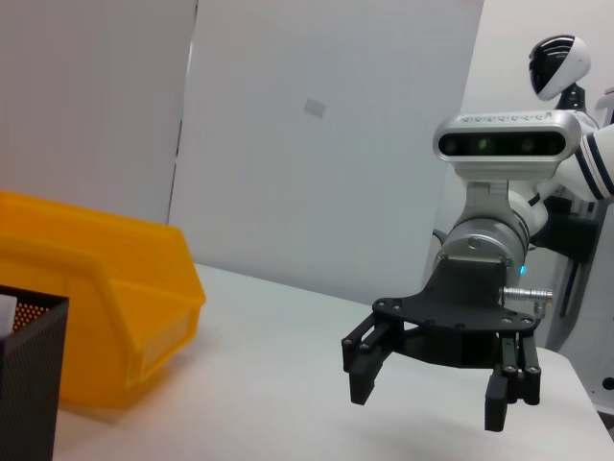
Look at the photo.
Operator: Which of the spot at pixel (145,144) or the spot at pixel (585,400) is the shorter distance from the camera?
Robot: the spot at pixel (585,400)
Operator: Give a pixel on a pen holder, and its distance along the optical axis in centimetres.
Robot: (24,376), 30.2 centimetres
Operator: So how far away from us is the spot at pixel (200,77) in this picture?
Robot: 87.3 centimetres
